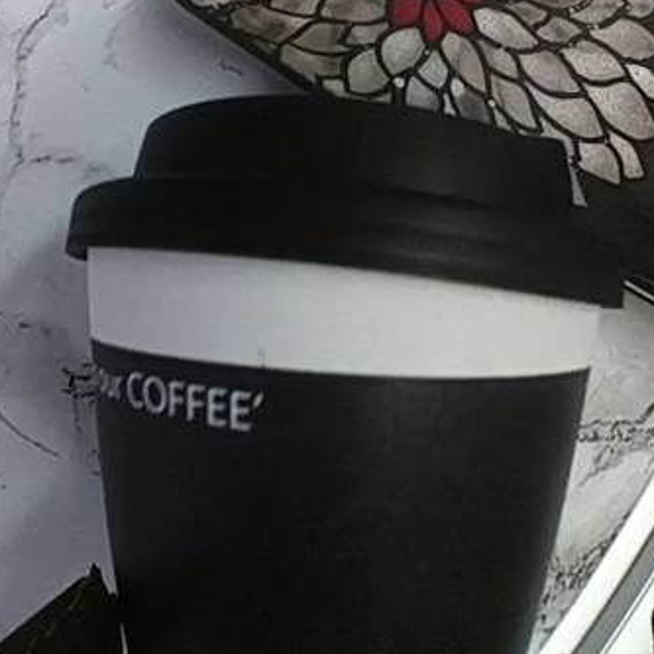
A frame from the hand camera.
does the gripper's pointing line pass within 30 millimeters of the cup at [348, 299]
no
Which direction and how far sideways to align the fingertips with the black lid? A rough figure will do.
7 millimeters to the left
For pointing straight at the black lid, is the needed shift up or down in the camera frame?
up
